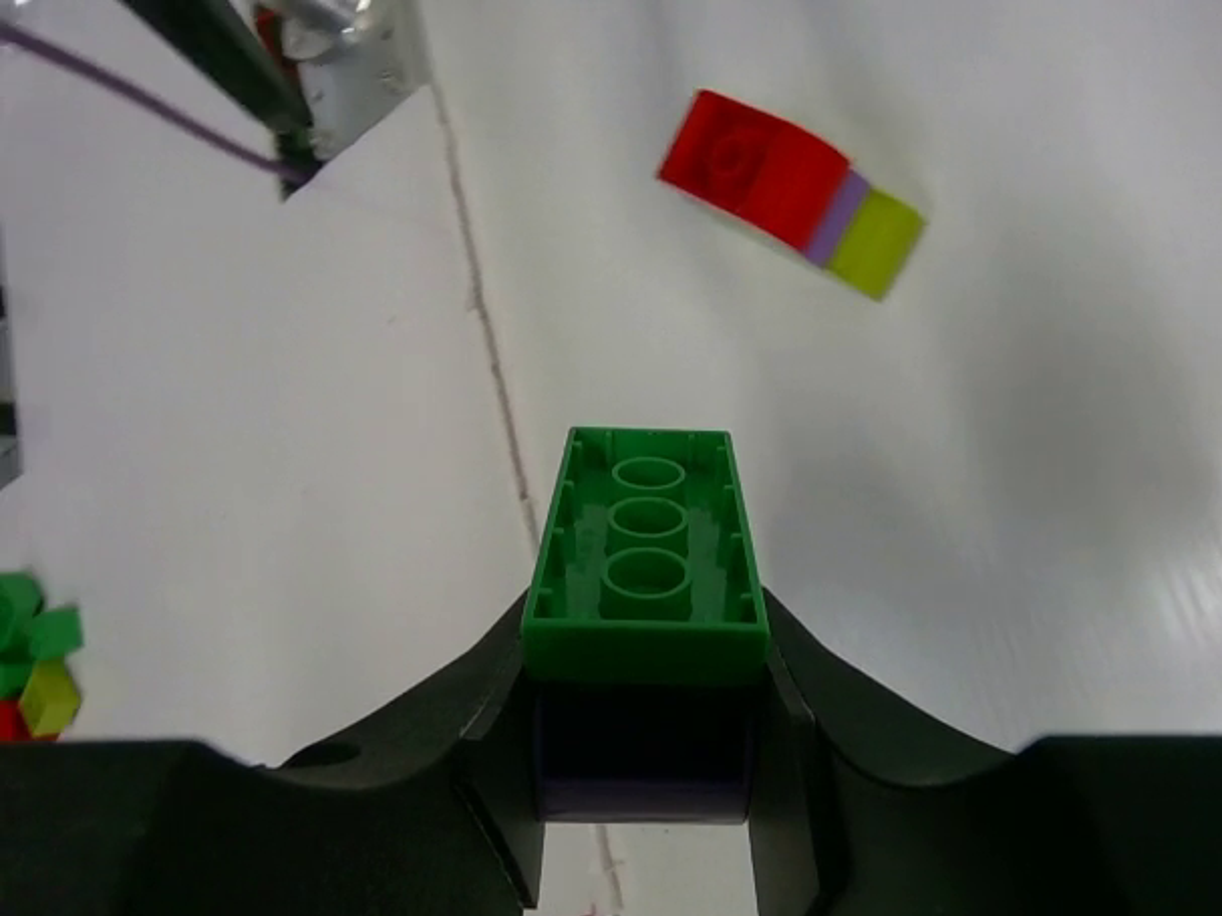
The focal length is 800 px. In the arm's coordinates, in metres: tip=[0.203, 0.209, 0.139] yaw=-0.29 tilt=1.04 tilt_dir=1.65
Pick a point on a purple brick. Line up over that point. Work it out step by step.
Purple brick: at (848, 200)
Where the gripper would land: (875, 582)
Error right in the image ≈ 0.005 m (measured parallel to the ground, though from here the point appears left of the landing spot)
Error up in the image ≈ 0.124 m
Image right, in the arm's axes = (cos(yaw), sin(yaw)) = (cos(-0.29), sin(-0.29)) = (0.958, -0.286)
Image up, in the arm's axes = (-sin(yaw), cos(yaw)) = (0.286, 0.958)
Move = error right × image right + error up × image up = 0.005 × (0.958, -0.286) + 0.124 × (0.286, 0.958) = (0.040, 0.117) m
Target = tip + move = (0.203, 0.209) + (0.040, 0.117) = (0.243, 0.326) m
Distance to move = √(0.040² + 0.117²) = 0.124 m
Already lined up (within 0.02 m)? 0.124 ≥ 0.02, so no
